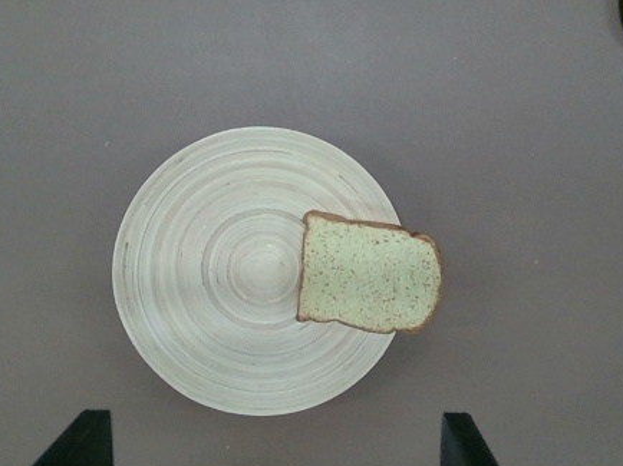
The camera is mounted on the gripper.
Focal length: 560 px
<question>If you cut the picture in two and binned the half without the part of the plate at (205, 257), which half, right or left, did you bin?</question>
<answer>Right.</answer>
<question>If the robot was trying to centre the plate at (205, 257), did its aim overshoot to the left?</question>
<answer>No.</answer>
